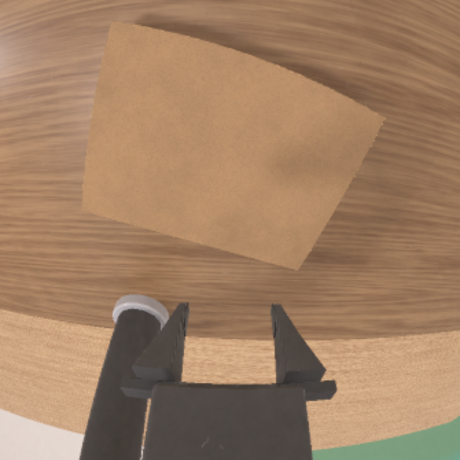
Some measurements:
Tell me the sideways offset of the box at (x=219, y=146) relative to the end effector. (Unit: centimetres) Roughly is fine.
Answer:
Around 1 centimetre left.
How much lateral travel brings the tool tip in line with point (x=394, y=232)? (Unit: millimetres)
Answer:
Close to 221 millimetres right.
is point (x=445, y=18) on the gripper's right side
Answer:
yes
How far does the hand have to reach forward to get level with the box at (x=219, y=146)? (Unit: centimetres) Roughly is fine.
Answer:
The box at (x=219, y=146): 15 centimetres.
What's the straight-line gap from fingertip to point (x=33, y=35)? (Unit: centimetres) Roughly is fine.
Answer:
33 centimetres away.
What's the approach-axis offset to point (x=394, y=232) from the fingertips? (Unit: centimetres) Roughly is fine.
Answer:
20 centimetres forward.
